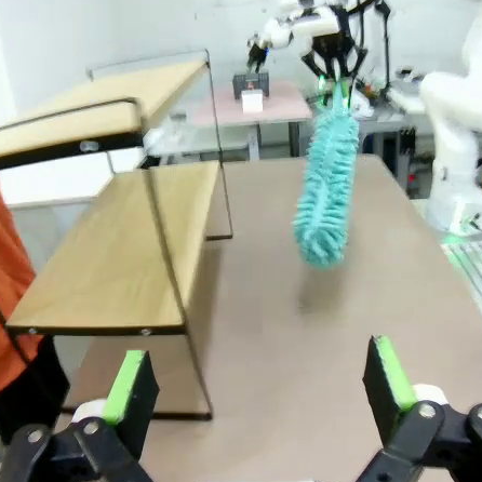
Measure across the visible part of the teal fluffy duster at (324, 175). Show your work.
Physical size: about 6.9 cm
Opposite edges: (305, 173), (352, 178)
Size in the image = sqrt((352 - 305)^2 + (178 - 173)^2) = 47 px
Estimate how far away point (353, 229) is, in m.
0.738
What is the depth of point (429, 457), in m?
0.083
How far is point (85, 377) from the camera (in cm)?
49.2
